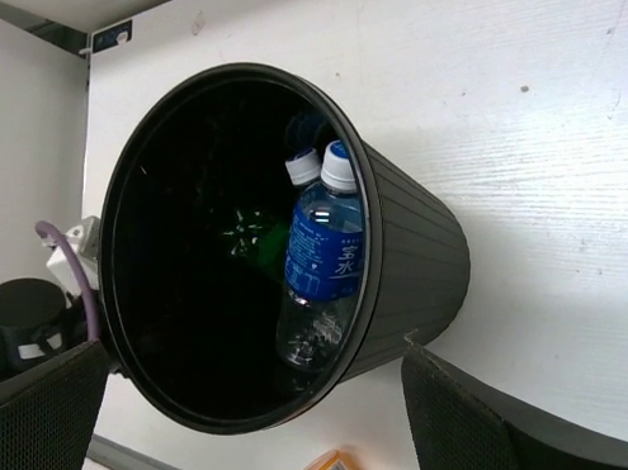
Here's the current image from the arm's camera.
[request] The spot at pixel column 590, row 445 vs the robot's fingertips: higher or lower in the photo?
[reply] lower
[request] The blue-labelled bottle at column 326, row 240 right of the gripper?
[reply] yep
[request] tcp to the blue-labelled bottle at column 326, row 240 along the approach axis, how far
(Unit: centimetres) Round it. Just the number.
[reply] 17
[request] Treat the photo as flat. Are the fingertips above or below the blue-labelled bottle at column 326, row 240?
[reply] below
